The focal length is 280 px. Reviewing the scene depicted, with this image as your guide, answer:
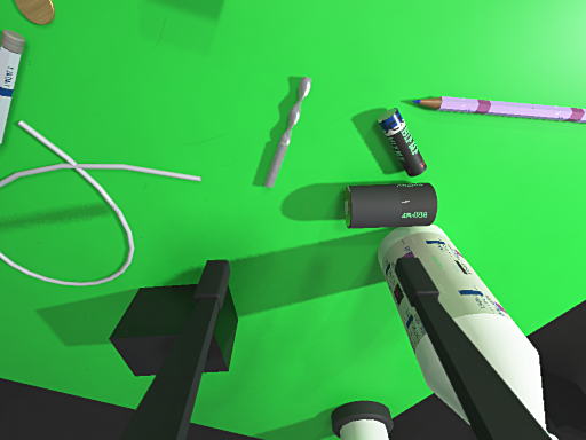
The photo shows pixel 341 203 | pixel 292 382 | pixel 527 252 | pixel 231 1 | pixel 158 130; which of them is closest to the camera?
pixel 231 1

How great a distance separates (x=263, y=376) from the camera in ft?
1.232

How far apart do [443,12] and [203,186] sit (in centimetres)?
19.5

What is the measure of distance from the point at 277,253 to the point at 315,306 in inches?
3.22

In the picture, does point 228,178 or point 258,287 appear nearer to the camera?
point 228,178

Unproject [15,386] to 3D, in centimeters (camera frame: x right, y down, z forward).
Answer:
(-165.8, 99.5, 169.3)

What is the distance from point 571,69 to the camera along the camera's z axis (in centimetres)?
18.2

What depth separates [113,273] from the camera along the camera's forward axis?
27.6 centimetres

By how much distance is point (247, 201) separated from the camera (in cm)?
23.3

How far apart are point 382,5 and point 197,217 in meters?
0.196

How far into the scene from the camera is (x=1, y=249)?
259 millimetres

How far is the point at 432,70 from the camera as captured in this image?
18.2 centimetres

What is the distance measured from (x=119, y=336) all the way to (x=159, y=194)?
0.410 ft

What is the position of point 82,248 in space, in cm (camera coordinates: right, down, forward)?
(-19.2, 2.6, 25.9)

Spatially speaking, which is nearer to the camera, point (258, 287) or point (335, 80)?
point (335, 80)

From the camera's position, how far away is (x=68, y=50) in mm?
176

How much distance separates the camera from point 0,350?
0.342 meters

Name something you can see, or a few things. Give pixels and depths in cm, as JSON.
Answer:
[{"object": "block", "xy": [163, 325], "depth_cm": 24.4}, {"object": "battery", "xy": [390, 205], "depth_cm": 20.0}, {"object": "coin", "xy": [38, 10], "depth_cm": 16.3}, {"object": "pencil", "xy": [505, 109], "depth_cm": 18.7}, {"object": "bottle", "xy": [466, 312], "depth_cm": 16.5}]
